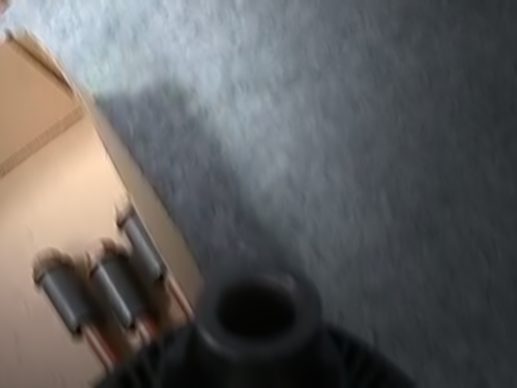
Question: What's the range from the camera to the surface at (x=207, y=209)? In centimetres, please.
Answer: 34.6

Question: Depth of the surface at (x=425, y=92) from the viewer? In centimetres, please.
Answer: 32.1

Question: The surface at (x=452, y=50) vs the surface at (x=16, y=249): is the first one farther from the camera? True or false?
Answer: False

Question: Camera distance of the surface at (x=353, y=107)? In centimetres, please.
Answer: 33.3

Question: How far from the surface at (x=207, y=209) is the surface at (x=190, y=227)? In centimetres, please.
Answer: 1.2

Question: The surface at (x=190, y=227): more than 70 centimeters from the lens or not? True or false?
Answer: False

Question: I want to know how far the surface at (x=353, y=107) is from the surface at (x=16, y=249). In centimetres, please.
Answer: 18.4

